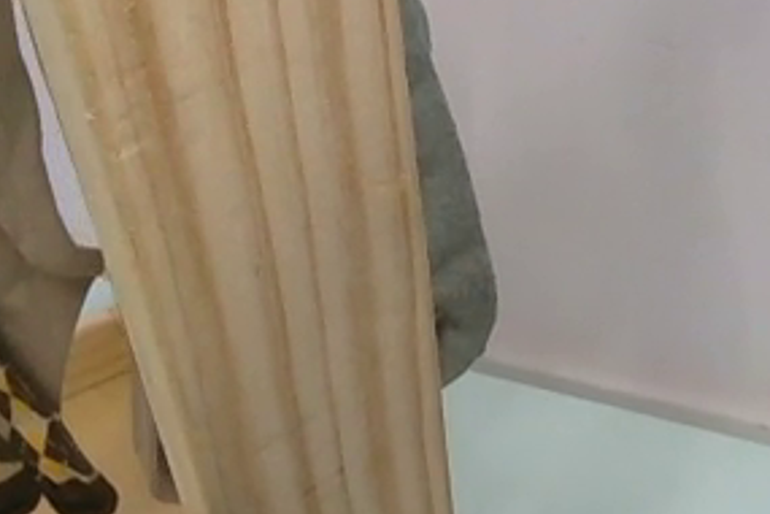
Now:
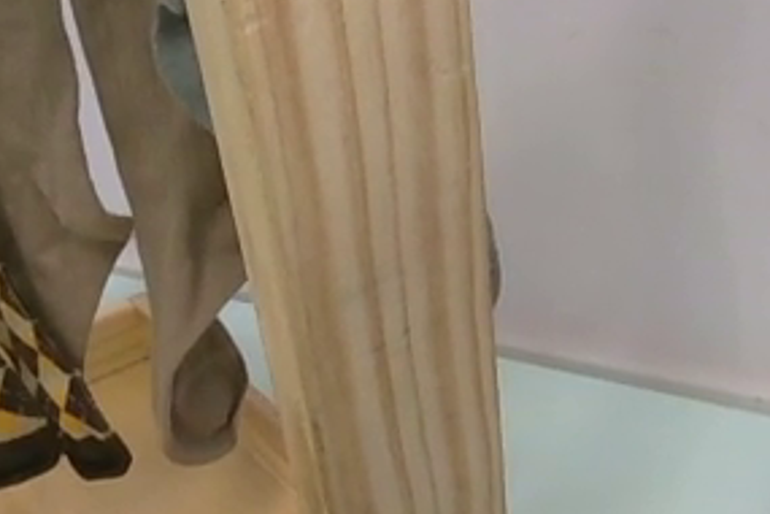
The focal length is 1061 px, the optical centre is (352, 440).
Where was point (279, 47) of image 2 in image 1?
[167, 171]
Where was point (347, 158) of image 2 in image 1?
[261, 288]
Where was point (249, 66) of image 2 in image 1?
[130, 196]
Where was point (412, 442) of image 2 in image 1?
out of view
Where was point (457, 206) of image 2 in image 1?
[401, 330]
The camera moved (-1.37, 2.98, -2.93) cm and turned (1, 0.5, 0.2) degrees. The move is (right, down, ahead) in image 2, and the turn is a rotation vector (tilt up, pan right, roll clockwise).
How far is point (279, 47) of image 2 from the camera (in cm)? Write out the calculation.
Same point in image 1: (167, 171)
Lens distortion: small
With the camera's turn undone = (167, 171) rotated by (-1, -0.5, -0.2) degrees = (157, 191)
Disparity in y = 191 − 47 = 144 px
Pixels from centre = 191 − 440 = -249 px
Depth = (focal length × move down − pixels from centre × move ahead) ÷ disparity = (1061 × 2.98 − (-249) × (-2.93)) ÷ 144 = (3161.78 − 729.57) ÷ 144 = 2432.21 ÷ 144 = 16.9 cm
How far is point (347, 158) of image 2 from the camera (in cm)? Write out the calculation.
Same point in image 1: (261, 288)
Lens distortion: small
With the camera's turn undone = (261, 288) rotated by (-1, -0.5, -0.2) degrees = (251, 307)
Disparity in y = 307 − 158 = 149 px
Pixels from centre = 307 − 440 = -133 px
Depth = (focal length × move down − pixels from centre × move ahead) ÷ disparity = (1061 × 2.98 − (-133) × (-2.93)) ÷ 149 = (3161.78 − 389.69) ÷ 149 = 2772.09 ÷ 149 = 18.6 cm
